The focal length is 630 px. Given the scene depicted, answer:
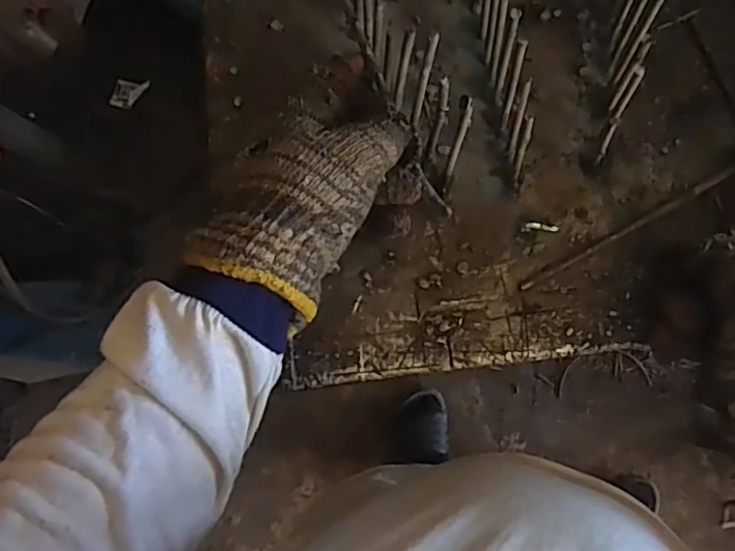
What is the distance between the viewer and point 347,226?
13.49 inches

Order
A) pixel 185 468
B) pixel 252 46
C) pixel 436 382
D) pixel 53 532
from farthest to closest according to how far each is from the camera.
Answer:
1. pixel 436 382
2. pixel 252 46
3. pixel 185 468
4. pixel 53 532

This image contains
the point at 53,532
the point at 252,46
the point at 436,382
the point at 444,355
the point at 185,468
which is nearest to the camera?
the point at 53,532

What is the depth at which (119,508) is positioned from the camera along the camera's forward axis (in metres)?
0.294

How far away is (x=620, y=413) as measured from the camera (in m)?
1.233

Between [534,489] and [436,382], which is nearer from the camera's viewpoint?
[534,489]

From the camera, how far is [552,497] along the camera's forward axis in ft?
1.043

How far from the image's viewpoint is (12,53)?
0.877 meters

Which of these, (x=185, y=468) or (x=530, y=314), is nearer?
(x=185, y=468)

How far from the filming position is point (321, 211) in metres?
0.331

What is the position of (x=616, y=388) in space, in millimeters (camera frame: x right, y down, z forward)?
(503, 228, 1235)

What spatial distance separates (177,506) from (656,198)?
0.348m

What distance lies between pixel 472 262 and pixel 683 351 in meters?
0.144

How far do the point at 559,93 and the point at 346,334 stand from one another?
8.90 inches

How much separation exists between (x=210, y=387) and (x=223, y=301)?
1.61 inches

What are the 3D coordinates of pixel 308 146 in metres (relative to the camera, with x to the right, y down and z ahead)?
(-0.030, -0.069, 0.338)

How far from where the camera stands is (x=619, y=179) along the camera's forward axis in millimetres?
424

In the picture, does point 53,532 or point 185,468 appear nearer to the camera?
point 53,532

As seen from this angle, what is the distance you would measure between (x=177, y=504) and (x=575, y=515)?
0.626 ft

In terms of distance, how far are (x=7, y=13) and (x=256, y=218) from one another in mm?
707

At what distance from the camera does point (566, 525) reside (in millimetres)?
293

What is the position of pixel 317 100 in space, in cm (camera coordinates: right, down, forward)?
(-2.7, -10.1, 36.4)

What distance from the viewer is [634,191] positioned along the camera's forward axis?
0.422 metres
